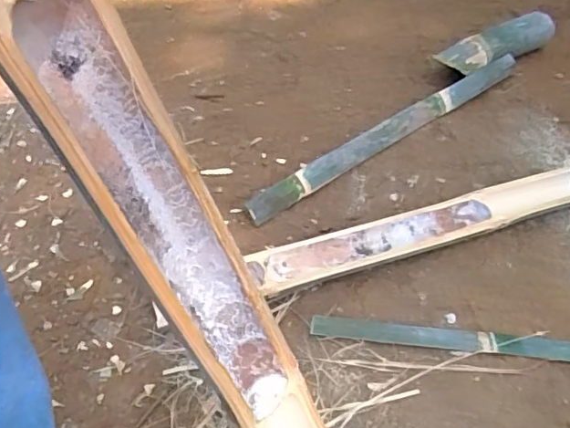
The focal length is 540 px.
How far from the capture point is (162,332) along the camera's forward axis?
27.68 inches

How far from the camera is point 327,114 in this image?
1074 millimetres

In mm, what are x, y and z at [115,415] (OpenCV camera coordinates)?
(-200, 238, 635)

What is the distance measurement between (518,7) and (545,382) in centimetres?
99.0

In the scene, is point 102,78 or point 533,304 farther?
point 533,304

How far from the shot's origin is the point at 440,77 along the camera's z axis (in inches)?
44.45

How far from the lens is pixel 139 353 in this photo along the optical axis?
689 mm

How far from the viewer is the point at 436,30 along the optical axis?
127.3 centimetres

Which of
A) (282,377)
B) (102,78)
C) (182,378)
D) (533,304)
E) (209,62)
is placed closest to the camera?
(102,78)

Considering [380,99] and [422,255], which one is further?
[380,99]

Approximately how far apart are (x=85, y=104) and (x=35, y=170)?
69.3 cm

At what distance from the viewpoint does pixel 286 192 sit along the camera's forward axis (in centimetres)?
86.5

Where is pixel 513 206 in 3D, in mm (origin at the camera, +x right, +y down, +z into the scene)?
(342, -11, 820)

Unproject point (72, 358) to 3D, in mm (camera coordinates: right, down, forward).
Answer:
(-271, 184, 686)

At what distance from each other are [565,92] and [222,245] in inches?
38.26

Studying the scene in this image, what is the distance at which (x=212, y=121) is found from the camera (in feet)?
3.410

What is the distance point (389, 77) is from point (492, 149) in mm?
296

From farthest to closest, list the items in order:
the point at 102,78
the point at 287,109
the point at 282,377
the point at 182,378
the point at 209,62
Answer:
the point at 209,62
the point at 287,109
the point at 182,378
the point at 282,377
the point at 102,78

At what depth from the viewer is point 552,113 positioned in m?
1.054

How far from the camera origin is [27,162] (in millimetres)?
962

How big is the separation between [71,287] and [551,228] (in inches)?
28.13

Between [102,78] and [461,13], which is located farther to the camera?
[461,13]

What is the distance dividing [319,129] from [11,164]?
22.10 inches
